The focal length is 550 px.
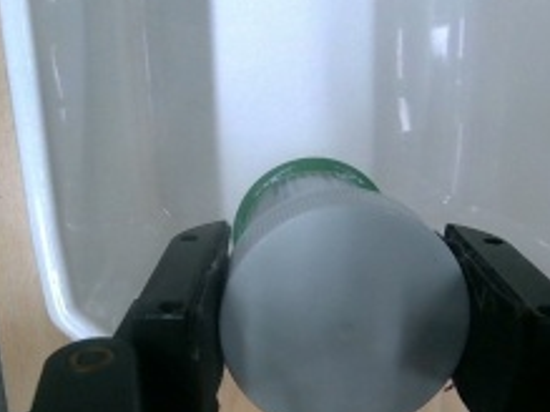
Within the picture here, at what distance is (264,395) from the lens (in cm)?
8.7

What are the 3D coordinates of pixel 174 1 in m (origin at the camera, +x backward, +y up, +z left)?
(-0.254, 0.092, 0.045)

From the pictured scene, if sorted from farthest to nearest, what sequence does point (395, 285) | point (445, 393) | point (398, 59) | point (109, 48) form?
point (445, 393) → point (398, 59) → point (109, 48) → point (395, 285)

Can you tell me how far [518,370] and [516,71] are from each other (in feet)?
0.754

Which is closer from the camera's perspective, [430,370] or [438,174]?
[430,370]

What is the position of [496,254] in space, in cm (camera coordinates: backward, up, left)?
(-8.9, -0.8, -3.6)

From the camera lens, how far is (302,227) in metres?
0.083

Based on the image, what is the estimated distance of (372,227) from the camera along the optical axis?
83 millimetres

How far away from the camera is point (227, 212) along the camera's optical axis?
273mm

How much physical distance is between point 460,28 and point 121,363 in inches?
9.83

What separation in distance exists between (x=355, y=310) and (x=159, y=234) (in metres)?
0.199

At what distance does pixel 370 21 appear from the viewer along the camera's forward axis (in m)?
0.263

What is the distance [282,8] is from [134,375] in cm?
22.4

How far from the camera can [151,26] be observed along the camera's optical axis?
0.837 feet

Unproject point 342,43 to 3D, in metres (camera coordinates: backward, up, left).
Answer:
(-0.264, 0.076, -0.032)

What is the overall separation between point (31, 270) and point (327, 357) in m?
0.225

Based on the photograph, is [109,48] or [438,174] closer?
[109,48]

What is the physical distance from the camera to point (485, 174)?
11.06 inches

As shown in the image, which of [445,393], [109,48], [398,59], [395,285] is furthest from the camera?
[445,393]

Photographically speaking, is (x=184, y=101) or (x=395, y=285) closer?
(x=395, y=285)

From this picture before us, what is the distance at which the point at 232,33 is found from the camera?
259mm

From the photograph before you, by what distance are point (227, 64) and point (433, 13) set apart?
101 mm

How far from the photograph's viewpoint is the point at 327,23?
262mm
